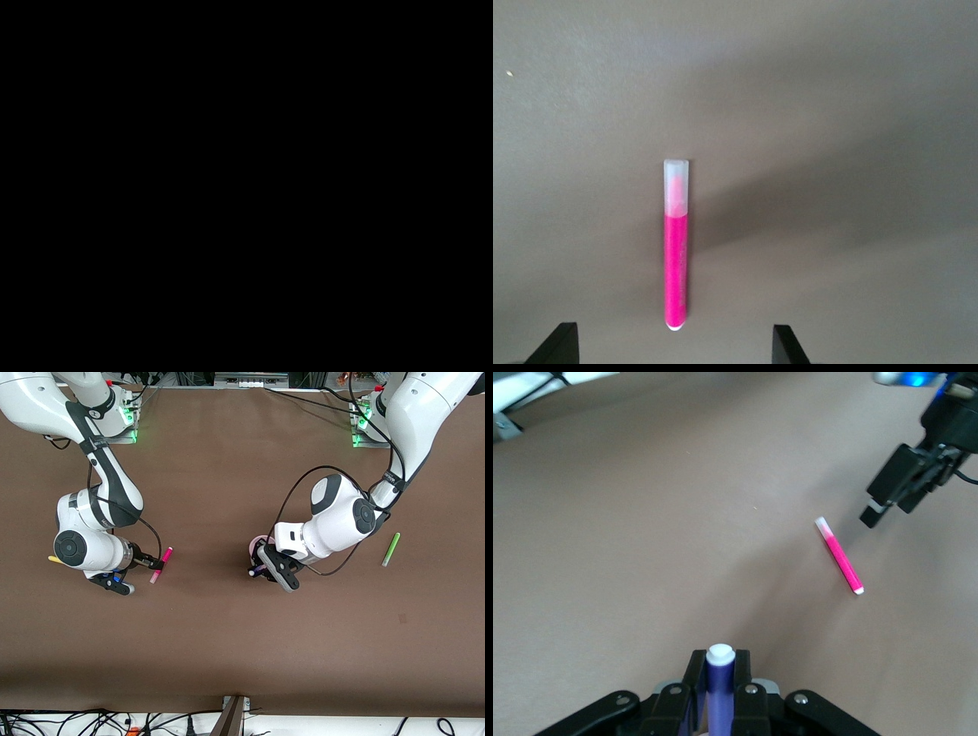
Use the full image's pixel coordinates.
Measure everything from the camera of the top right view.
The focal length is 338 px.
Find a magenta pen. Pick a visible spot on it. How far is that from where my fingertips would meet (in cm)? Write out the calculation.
Where the fingertips would meet: pixel (679, 333), depth ≈ 16.4 cm
Magenta pen: pixel (674, 252), depth ≈ 23.8 cm
Forward = object depth − fingertip depth = 23.8 − 16.4 = 7.4 cm
Right of the fingertips ≈ -0.8 cm
Down from the fingertips ≈ -3.0 cm
Total distance = √(forward² + right² + down²) = √(7.4² + (-0.8)² + (-3.0)²) = 8.0 cm
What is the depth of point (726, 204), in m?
0.232
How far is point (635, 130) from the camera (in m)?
0.215
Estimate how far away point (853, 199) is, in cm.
22.8
